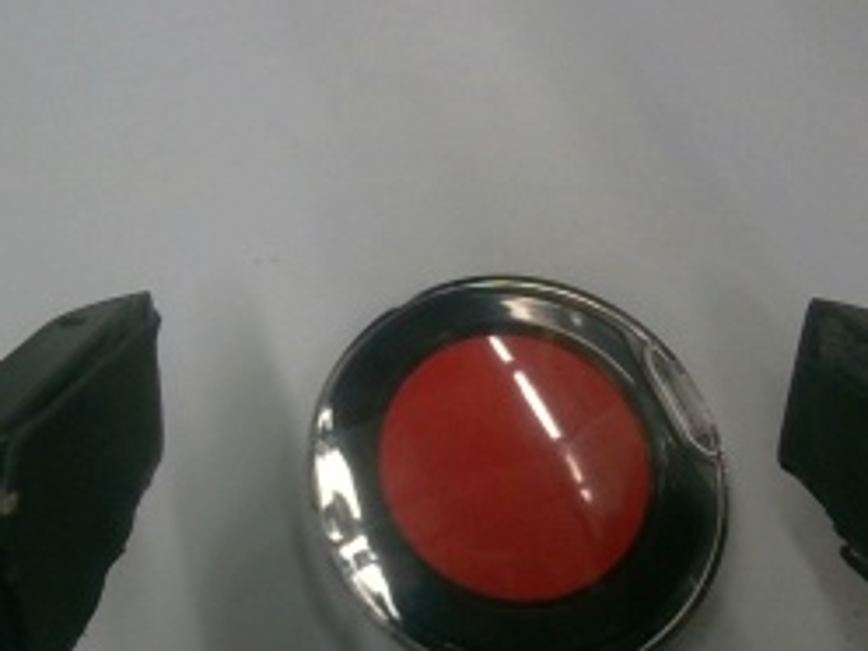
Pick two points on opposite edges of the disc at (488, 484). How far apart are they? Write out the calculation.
Physical size ≈ 5.9 cm
Opposite edges: (313, 484), (722, 484)
Size in the image = 722 − 313 = 409 px
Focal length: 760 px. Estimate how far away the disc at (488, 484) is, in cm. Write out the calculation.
Depth = focal length × physical size ÷ size in the image = 760 × 5.9 ÷ 409 = 11.0 cm
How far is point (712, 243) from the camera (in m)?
0.14
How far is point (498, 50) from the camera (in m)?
0.16
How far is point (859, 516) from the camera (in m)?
0.08
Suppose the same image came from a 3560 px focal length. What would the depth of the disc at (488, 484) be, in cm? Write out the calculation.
Depth = focal length × physical size ÷ size in the image = 3560 × 5.9 ÷ 409 = 51.4 cm
